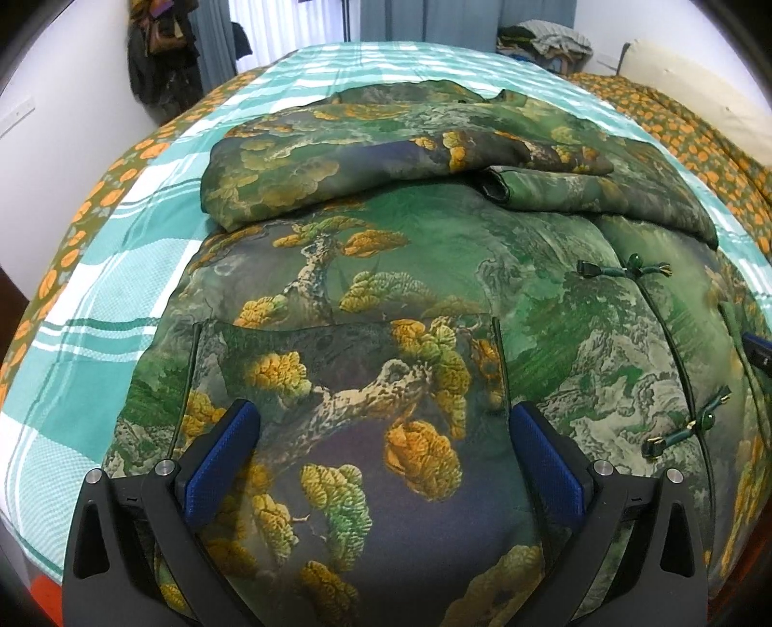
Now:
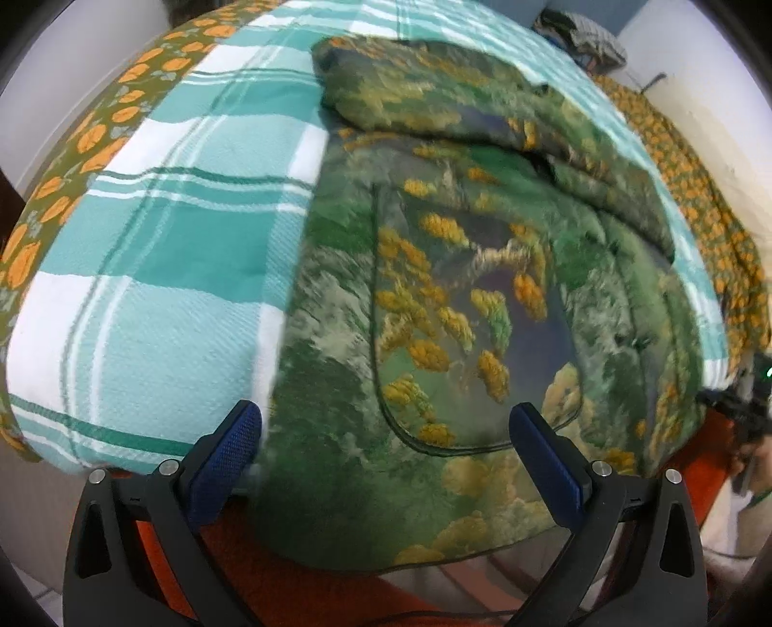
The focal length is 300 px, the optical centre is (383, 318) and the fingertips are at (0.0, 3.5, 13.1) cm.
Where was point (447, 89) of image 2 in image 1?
[333, 137]
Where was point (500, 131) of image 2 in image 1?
[403, 160]
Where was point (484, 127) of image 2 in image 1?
[375, 163]
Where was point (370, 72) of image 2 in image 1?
[233, 156]
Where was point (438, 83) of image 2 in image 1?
[325, 134]
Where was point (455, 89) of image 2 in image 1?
[351, 133]
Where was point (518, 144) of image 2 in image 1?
[440, 167]
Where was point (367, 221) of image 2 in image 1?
[179, 381]
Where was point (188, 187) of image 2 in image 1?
[85, 339]
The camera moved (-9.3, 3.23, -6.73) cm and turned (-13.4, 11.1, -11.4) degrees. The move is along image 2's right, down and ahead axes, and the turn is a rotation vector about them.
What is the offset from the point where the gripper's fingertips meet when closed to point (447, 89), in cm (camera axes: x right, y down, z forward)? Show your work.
Same point in image 1: (333, 137)
Lens distortion: too large to triangulate
Depth by eye: about 20.4 cm
Right of the camera: about 5.7 cm
Down from the camera: about -20.3 cm
Offset = (right, down, depth) - fingertips = (5.7, -20.3, 20.4) - (0.0, 3.5, 13.1) = (5.7, -23.8, 7.3) cm
Would closing now pinch that exact spot? no
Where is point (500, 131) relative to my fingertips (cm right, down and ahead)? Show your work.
Same point in image 1: (403, 160)
Lens distortion: too large to triangulate
Depth by eye: about 20.2 cm
Right of the camera: about 9.8 cm
Down from the camera: about -15.7 cm
Offset = (right, down, depth) - fingertips = (9.8, -15.7, 20.2) - (0.0, 3.5, 13.1) = (9.8, -19.2, 7.1) cm
Would closing now pinch that exact spot? no
